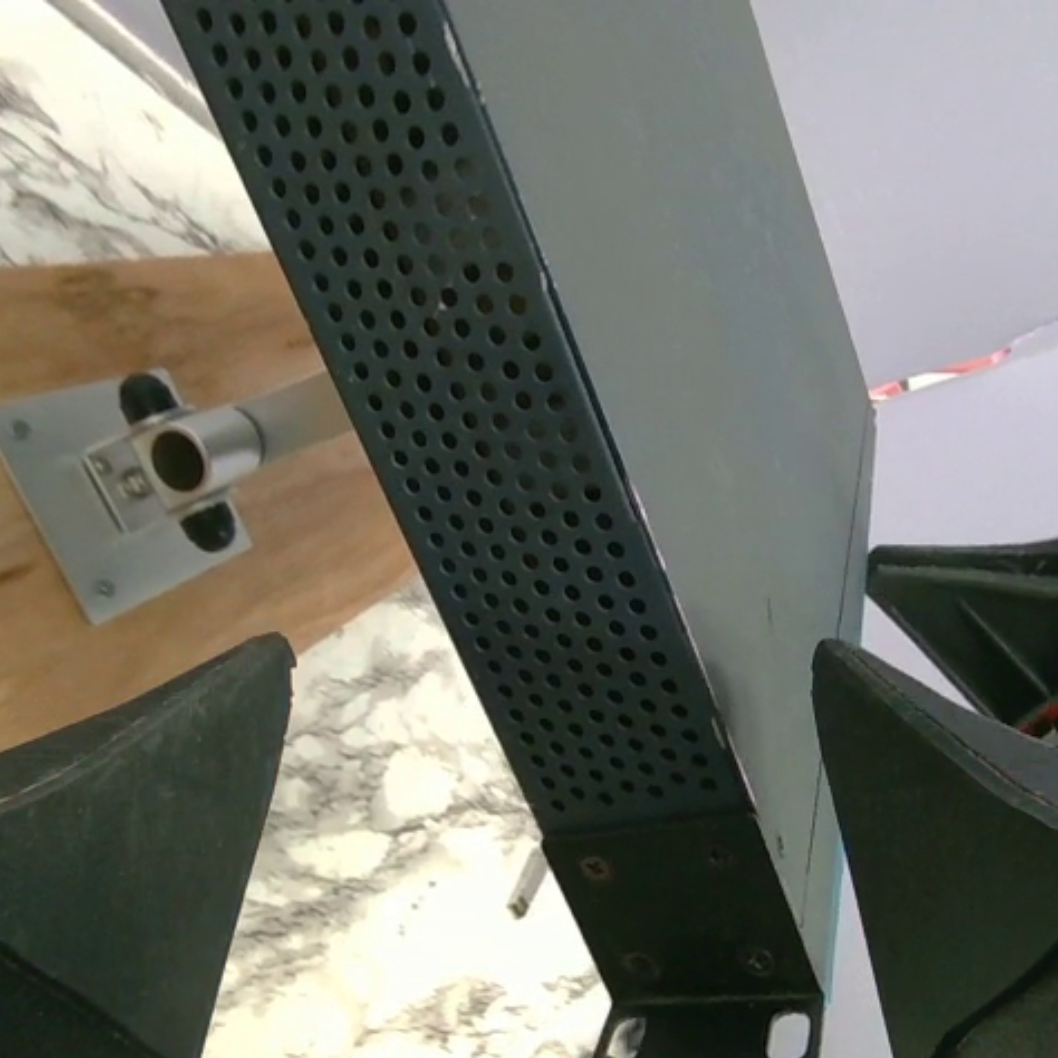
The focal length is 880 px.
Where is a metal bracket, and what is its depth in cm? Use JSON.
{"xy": [54, 436], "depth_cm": 38.0}
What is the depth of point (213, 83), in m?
0.13
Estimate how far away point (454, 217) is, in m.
0.13
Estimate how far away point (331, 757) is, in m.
0.49
